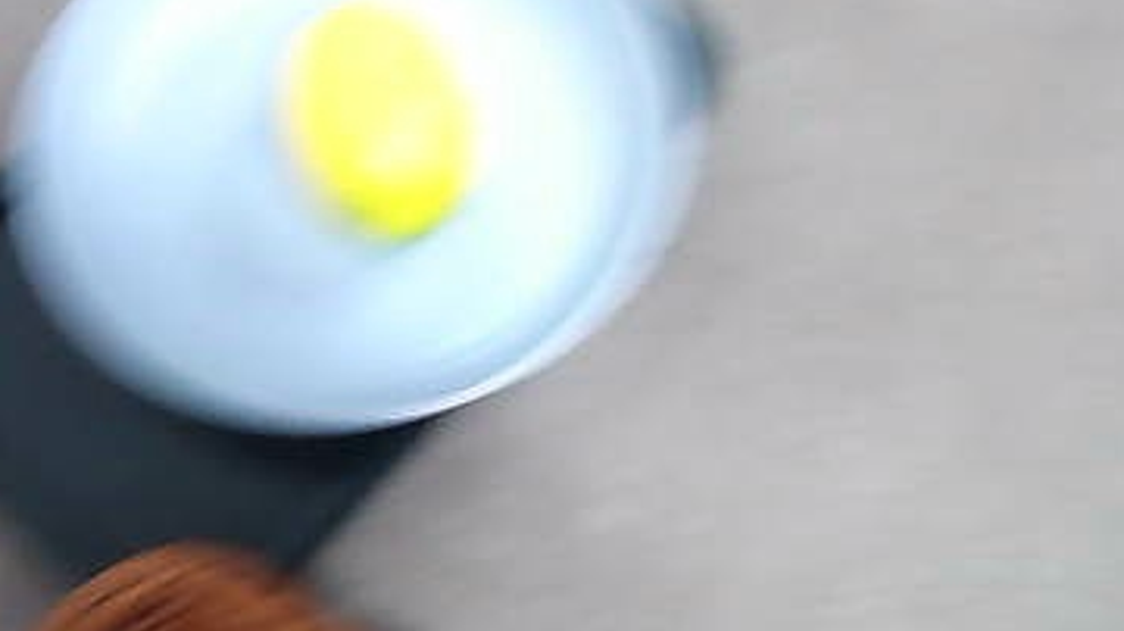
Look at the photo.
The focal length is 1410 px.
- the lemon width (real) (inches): 2
